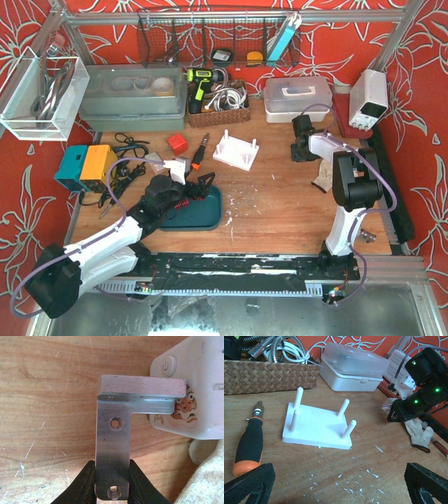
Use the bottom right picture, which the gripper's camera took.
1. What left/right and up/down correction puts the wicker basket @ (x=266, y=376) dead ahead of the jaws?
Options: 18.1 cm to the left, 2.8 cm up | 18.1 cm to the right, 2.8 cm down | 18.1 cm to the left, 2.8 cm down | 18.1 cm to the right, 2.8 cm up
18.1 cm to the left, 2.8 cm up
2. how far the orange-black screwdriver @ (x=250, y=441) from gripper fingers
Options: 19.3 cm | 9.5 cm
19.3 cm
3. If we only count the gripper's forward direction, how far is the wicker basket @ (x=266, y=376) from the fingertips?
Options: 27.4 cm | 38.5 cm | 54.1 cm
27.4 cm
